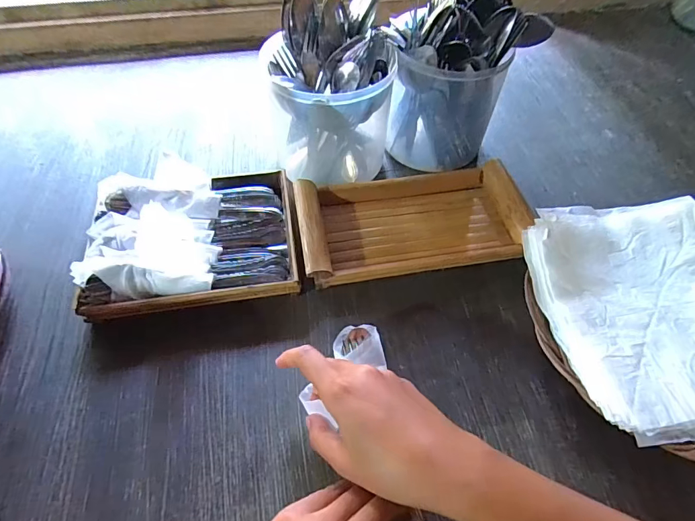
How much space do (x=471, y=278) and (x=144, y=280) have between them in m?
0.325

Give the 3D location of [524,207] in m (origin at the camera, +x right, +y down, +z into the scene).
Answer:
(0.190, -0.057, 0.435)

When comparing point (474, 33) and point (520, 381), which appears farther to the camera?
point (474, 33)

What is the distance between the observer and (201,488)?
0.314 meters

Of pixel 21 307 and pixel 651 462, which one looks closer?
pixel 651 462

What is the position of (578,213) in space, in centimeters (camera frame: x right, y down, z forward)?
(23.7, -4.9, 41.8)

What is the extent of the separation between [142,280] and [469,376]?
31.5 cm

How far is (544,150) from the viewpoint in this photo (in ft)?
1.830

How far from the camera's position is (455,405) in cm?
35.5

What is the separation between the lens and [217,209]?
0.440 metres

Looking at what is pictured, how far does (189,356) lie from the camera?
1.232ft

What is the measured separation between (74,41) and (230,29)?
254 mm

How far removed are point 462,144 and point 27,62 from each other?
0.744 m

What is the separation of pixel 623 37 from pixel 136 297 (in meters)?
0.887

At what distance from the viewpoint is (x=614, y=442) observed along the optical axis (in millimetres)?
335

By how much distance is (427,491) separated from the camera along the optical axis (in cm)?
24.0

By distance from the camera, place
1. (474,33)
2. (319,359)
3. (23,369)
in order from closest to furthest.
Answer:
(319,359) < (23,369) < (474,33)

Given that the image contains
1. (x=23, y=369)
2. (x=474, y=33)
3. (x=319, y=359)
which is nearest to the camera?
(x=319, y=359)

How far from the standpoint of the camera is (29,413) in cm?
34.5

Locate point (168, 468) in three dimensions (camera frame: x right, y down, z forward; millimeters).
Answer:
(-141, 165, 322)

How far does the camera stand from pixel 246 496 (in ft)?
1.020

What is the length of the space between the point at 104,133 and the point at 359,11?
0.382 m

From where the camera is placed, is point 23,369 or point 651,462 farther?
point 23,369
